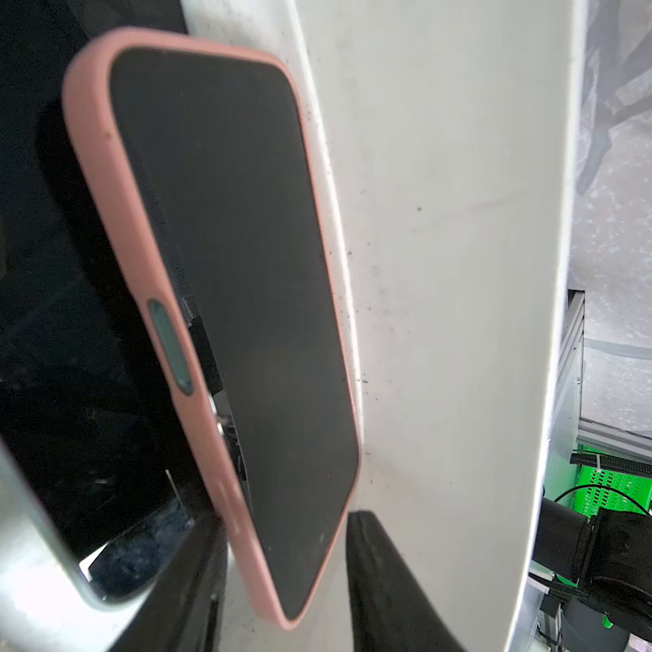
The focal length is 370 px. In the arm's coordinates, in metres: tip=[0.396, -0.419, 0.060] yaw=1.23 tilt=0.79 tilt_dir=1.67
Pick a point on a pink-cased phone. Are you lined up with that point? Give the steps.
Pink-cased phone: at (98, 143)
Where the gripper would land if lowered vertically: (272, 519)
Error right in the image: about -0.037 m
Error up in the image: about 0.083 m
Image right, in the arm's axes = (cos(yaw), sin(yaw)) = (cos(1.23), sin(1.23)) = (0.334, 0.942)
Image up, in the arm's axes = (-sin(yaw), cos(yaw)) = (-0.942, 0.334)
Move = error right * image right + error up * image up = -0.037 * (0.334, 0.942) + 0.083 * (-0.942, 0.334) = (-0.091, -0.007) m
New position = tip + move = (0.396, -0.419) + (-0.091, -0.007) = (0.305, -0.426) m
Length of the move = sqrt((-0.091)^2 + (-0.007)^2) = 0.091 m
Lined up (within 0.02 m)? 0.091 >= 0.02, so no
